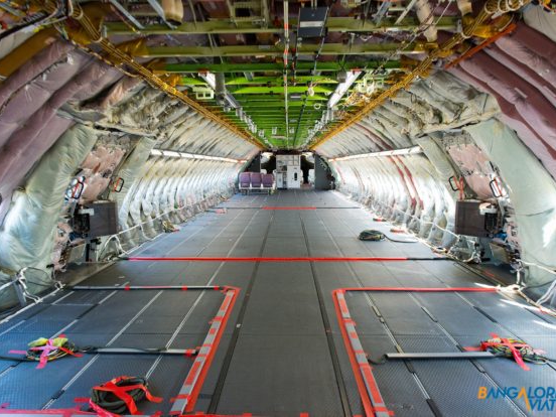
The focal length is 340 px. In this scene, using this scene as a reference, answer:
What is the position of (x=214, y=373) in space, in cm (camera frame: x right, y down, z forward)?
(-88, 225, 467)

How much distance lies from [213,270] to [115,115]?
4.61 meters

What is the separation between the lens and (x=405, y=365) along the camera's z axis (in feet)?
16.1

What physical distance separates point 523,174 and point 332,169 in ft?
107

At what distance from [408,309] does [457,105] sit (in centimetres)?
474

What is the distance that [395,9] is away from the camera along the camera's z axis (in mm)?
4449

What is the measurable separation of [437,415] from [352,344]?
159 centimetres

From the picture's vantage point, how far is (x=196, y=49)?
573 centimetres

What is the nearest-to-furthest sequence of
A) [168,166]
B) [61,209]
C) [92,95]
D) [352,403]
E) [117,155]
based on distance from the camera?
[352,403] < [92,95] < [61,209] < [117,155] < [168,166]

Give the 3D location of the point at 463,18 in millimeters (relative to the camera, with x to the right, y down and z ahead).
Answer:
(2488, -2544, 4617)

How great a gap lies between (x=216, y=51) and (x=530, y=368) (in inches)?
264

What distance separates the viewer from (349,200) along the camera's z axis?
28.4 metres

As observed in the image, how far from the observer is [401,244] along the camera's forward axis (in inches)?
491

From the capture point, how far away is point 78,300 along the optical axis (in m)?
7.23

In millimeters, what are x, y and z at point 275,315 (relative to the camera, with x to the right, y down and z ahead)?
(-51, 2021, 6445)

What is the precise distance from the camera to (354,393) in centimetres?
428

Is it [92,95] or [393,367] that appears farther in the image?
[92,95]

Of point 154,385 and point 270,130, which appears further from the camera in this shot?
point 270,130

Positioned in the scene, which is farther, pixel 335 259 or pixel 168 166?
pixel 168 166

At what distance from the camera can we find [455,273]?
9.09m

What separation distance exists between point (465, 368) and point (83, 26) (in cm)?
697

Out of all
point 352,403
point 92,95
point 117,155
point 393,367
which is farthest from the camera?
point 117,155

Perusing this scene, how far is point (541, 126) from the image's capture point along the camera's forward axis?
5.49 metres
